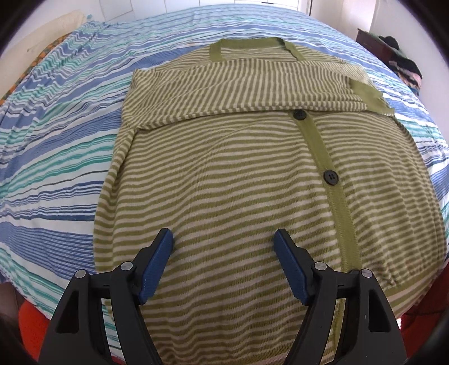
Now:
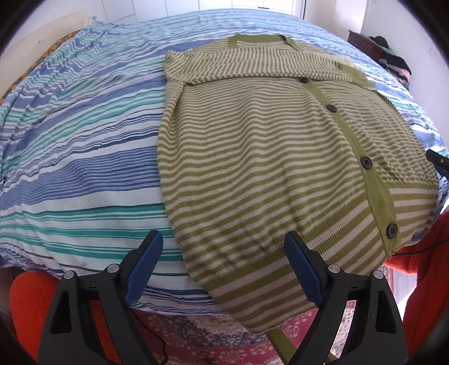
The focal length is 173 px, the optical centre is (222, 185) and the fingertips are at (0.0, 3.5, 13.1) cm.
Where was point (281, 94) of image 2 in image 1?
[259, 151]
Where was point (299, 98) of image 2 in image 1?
[284, 157]
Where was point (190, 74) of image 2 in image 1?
[147, 112]
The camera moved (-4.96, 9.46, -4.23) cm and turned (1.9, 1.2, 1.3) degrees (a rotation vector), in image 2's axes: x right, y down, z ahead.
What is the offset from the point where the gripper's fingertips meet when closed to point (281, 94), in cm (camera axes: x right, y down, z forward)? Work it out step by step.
Same point in image 1: (259, 151)
Lens distortion: too large to triangulate
Estimated depth ≈ 19.5 cm
Right of the camera ≈ 7.8 cm
Down from the camera ≈ -12.0 cm
From the fingertips = (right, down, depth) − fingertips = (7.8, -12.0, 19.5) − (0.0, 3.5, 13.1) = (7.8, -15.5, 6.4) cm
Between the fingers? no
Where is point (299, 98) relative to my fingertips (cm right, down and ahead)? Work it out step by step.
Same point in image 1: (284, 157)
Lens distortion: too large to triangulate
Estimated depth ≈ 19.0 cm
Right of the camera ≈ 10.0 cm
Down from the camera ≈ -11.5 cm
From the fingertips = (right, down, depth) − fingertips = (10.0, -11.5, 19.0) − (0.0, 3.5, 13.1) = (10.0, -15.0, 5.9) cm
Between the fingers? no
